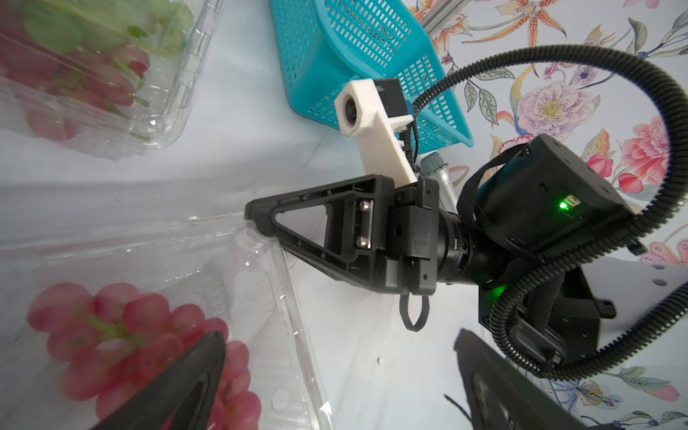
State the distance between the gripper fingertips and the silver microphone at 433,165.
around 423 mm
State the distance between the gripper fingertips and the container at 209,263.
around 120 mm
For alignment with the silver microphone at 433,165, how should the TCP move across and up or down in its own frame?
right: 176 mm, down: 47 mm
